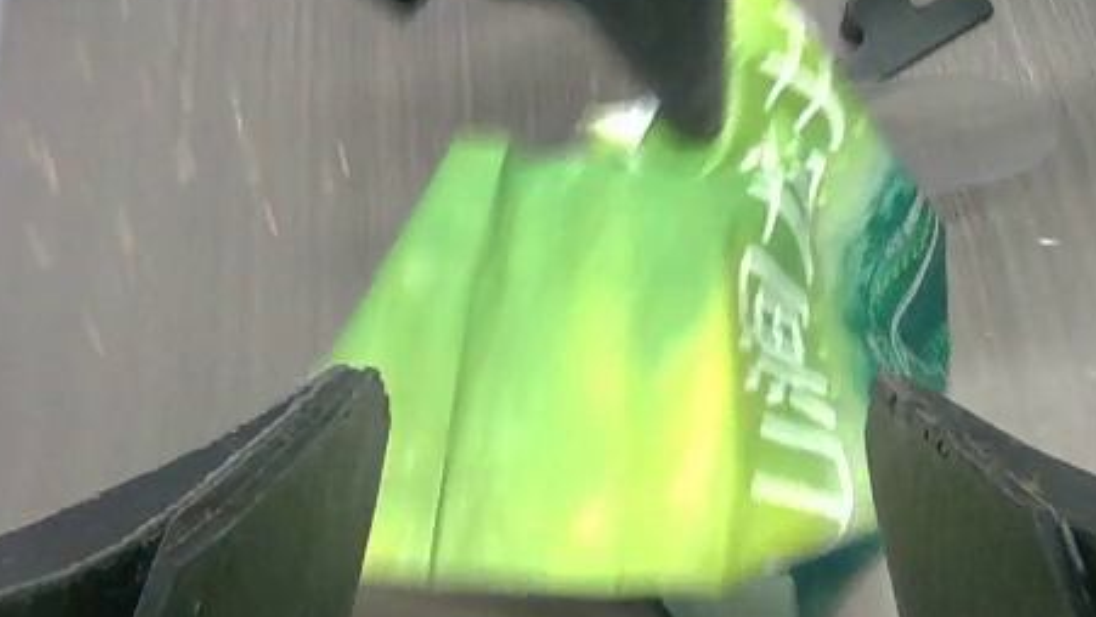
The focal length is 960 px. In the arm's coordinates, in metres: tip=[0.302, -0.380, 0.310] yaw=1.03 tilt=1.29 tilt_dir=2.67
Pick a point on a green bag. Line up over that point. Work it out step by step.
Green bag: at (625, 334)
Spot straight below the gripper: (717, 499)
Gap right in the picture: about -0.023 m
Gap up in the picture: about 0.044 m
Picture right, in the arm's axes = (cos(yaw), sin(yaw)) = (cos(1.03), sin(1.03)) = (0.515, 0.857)
Picture up, in the arm's axes = (-sin(yaw), cos(yaw)) = (-0.857, 0.515)
Move = gap right * picture right + gap up * picture up = -0.023 * (0.515, 0.857) + 0.044 * (-0.857, 0.515) = (-0.050, 0.003) m
Target = tip + move = (0.302, -0.380) + (-0.050, 0.003) = (0.252, -0.377) m
Distance to move = sqrt((-0.050)^2 + 0.003^2) = 0.050 m
Lined up to begin with (within 0.02 m)? 0.050 >= 0.02, so no
